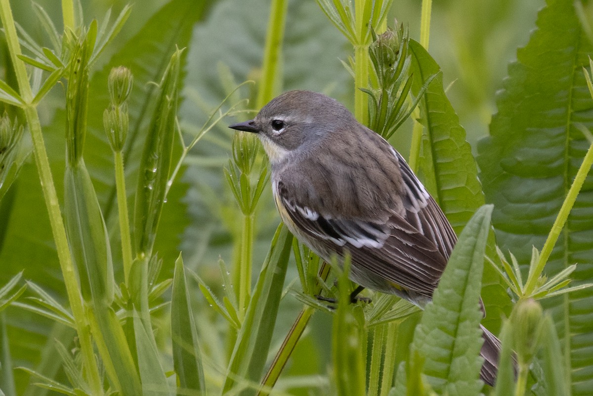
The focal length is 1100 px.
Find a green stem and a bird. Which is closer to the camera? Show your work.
Green stem: pixel (122, 216), depth: about 34.2 cm
Bird: pixel (357, 202), depth: about 44.9 cm
Depths: 34.2 < 44.9
Answer: green stem
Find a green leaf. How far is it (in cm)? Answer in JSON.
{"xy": [452, 170], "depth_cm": 37.1}
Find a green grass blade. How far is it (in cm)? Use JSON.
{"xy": [156, 160], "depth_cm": 35.0}
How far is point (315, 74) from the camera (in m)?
0.65
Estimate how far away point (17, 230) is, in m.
0.46
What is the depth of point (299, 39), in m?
0.66
